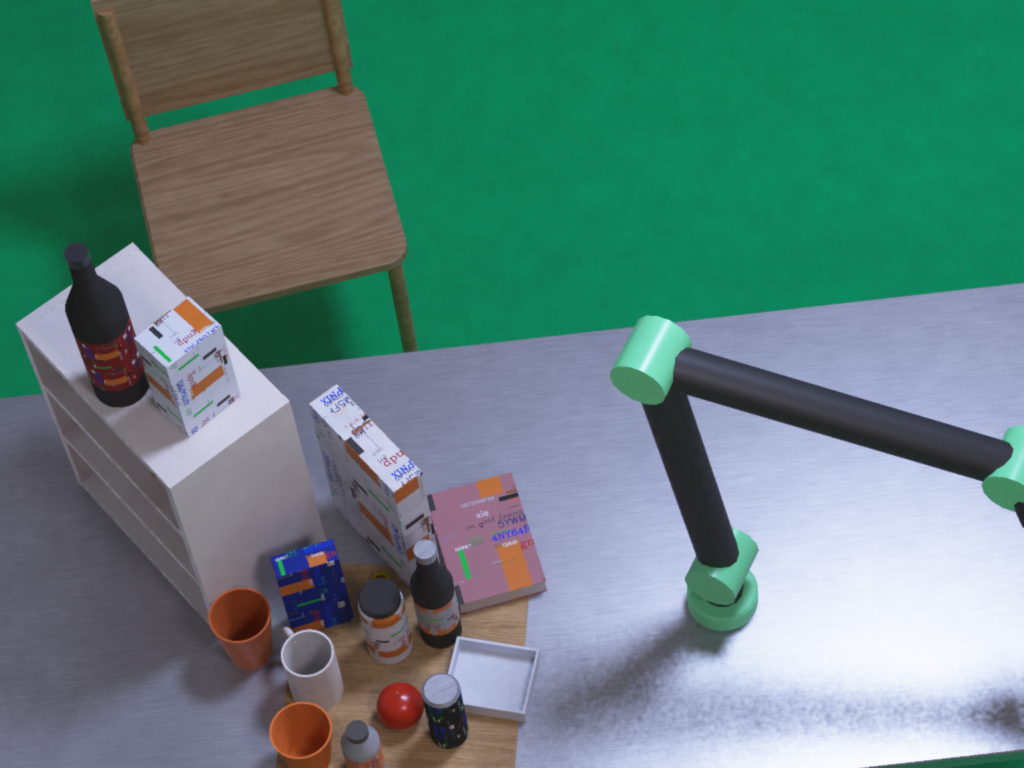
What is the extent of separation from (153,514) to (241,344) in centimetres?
148.9

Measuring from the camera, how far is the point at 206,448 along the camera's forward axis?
3696mm

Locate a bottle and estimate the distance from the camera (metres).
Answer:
[362,746], 3.798 metres

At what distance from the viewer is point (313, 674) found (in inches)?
151.59

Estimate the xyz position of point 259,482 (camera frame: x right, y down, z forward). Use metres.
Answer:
(-0.341, 0.133, 3.807)

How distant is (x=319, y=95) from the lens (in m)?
5.155

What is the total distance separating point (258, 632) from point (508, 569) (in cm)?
36.6

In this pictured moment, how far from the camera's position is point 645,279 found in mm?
5439

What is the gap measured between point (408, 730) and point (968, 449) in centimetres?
89.3

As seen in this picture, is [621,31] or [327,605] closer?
[327,605]

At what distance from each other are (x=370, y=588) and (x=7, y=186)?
6.889ft

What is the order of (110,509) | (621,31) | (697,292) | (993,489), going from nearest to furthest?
(993,489) < (110,509) < (697,292) < (621,31)

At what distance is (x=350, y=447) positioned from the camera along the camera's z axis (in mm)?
3840

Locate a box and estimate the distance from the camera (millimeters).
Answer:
(372, 481), 3852 millimeters

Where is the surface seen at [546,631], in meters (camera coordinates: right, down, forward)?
(0.049, 0.349, 3.981)

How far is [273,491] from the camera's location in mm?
3848

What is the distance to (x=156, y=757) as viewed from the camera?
391.9 cm

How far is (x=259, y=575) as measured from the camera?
13.025 feet

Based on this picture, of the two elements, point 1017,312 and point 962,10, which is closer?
point 1017,312
